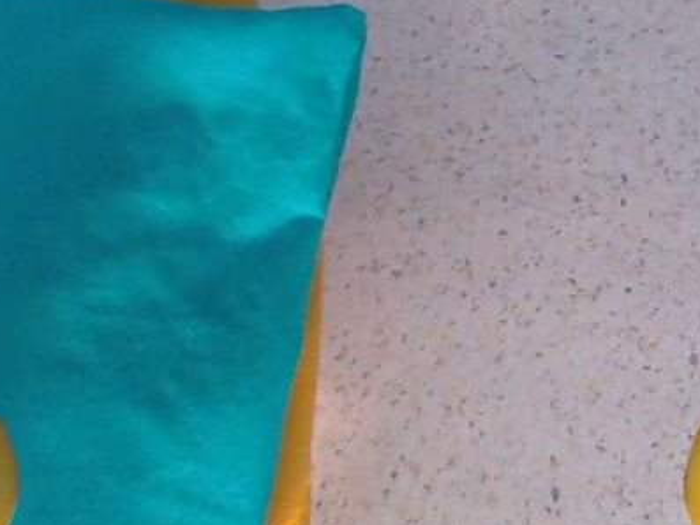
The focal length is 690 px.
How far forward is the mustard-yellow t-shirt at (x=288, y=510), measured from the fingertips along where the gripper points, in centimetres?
6.7 cm
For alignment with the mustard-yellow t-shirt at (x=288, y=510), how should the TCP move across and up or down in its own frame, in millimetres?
left: 17 mm and down: 93 mm
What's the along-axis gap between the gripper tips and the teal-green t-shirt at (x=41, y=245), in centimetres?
8.4 cm
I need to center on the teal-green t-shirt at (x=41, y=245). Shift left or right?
left
